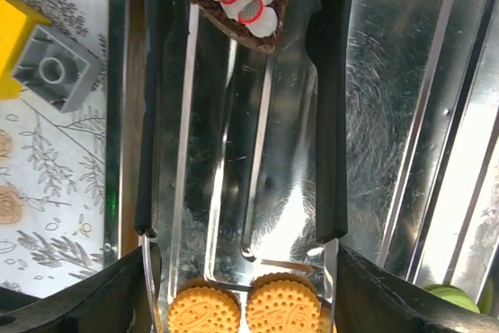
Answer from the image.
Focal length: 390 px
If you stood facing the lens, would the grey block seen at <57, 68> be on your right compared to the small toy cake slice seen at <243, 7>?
yes
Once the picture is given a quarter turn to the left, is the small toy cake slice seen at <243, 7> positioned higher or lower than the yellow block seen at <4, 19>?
higher
